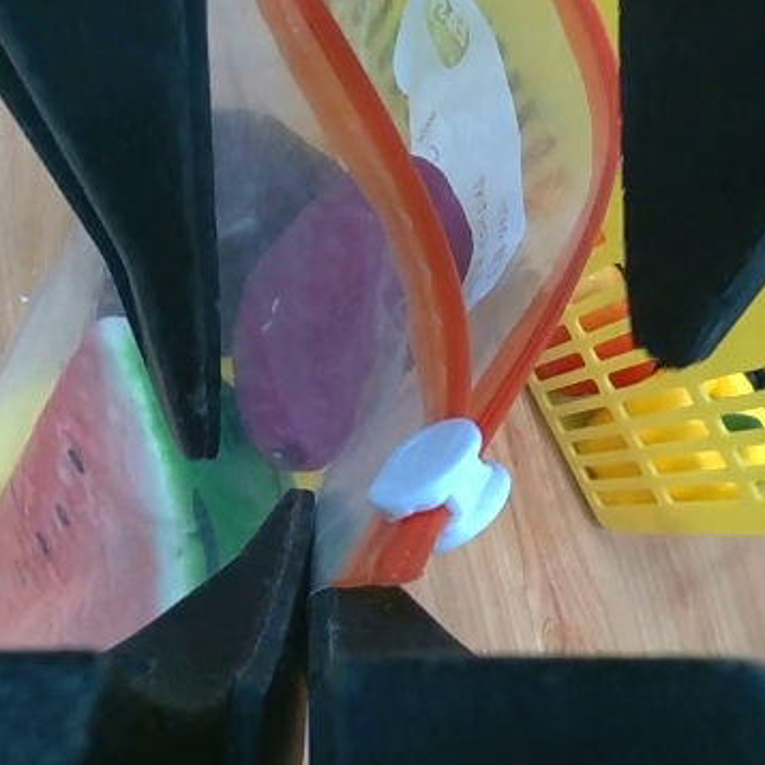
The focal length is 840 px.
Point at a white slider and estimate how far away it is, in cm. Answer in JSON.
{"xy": [438, 478], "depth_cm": 9.7}
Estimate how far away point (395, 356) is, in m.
0.130
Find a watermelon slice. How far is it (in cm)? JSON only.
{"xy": [71, 493], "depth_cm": 19.6}
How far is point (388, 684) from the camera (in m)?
0.033
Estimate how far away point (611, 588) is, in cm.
44.2
